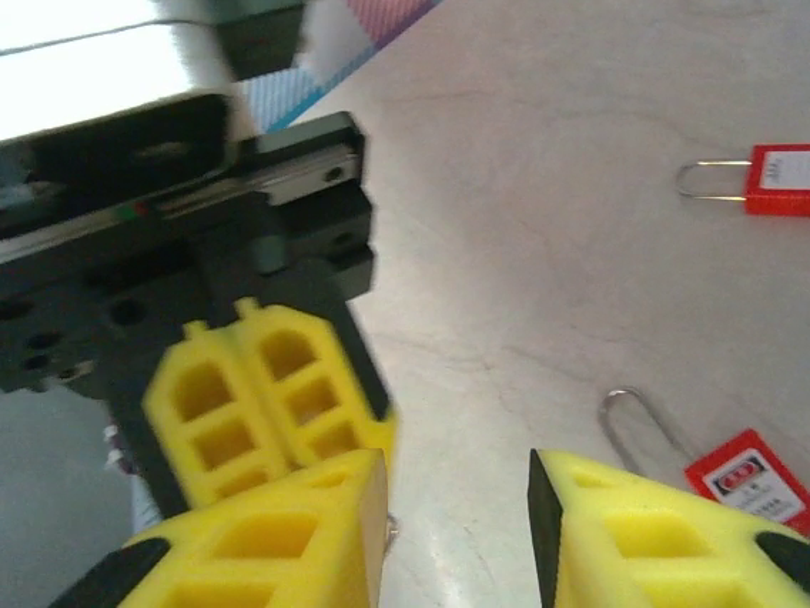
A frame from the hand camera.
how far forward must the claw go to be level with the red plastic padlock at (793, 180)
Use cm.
23.3
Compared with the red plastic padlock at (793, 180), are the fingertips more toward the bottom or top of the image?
bottom
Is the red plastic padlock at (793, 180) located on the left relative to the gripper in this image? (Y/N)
N
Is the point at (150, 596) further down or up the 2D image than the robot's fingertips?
down
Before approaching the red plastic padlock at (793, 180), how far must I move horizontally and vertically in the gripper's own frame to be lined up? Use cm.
18.9 to the right, then 2.1 down
